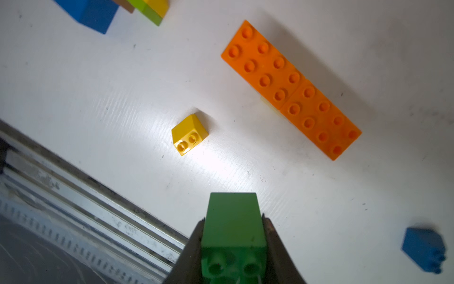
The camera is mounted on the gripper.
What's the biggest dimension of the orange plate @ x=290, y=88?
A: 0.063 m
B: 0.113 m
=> A
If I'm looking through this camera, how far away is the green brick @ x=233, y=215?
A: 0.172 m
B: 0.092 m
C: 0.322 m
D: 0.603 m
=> B
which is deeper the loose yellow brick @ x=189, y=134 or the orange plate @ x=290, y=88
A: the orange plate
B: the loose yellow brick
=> B
